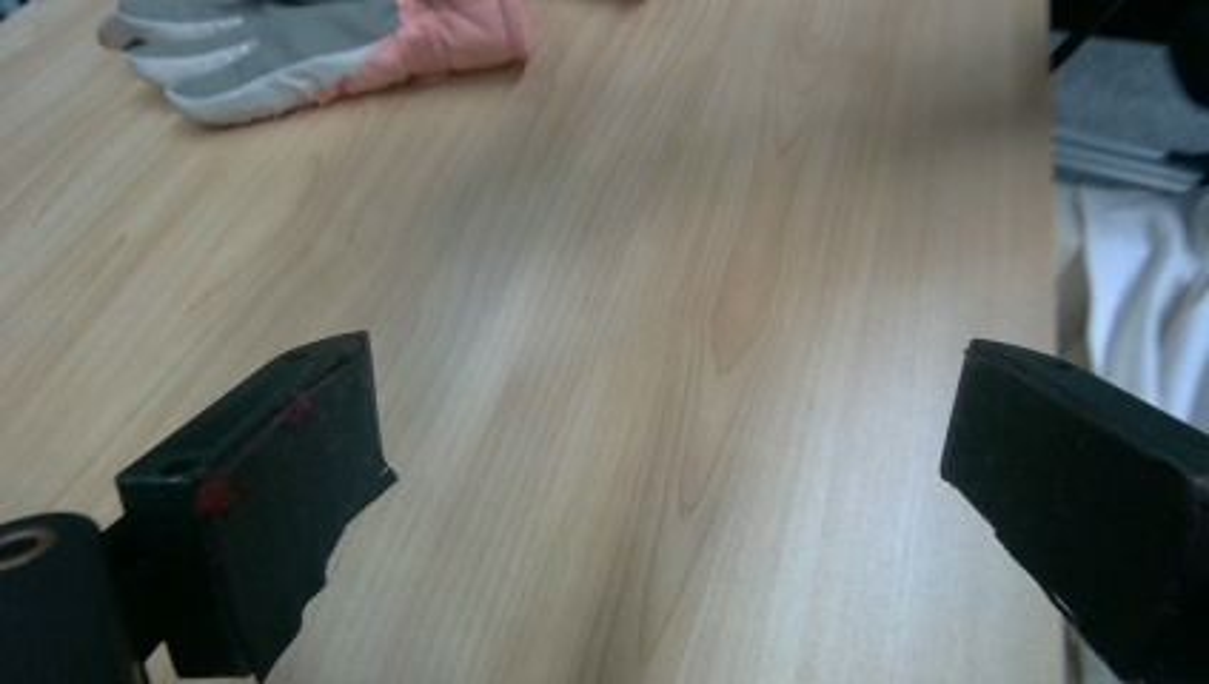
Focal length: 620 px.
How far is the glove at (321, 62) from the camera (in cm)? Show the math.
Actual size: about 18.9 cm
Opposite edges: (132, 62), (503, 62)
Apparent size = 503 - 132 = 371 px
Depth = focal length * actual size / apparent size = 620 * 18.9 / 371 = 31.6 cm
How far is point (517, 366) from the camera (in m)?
0.250
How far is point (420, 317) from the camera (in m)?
0.263
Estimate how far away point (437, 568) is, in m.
0.211
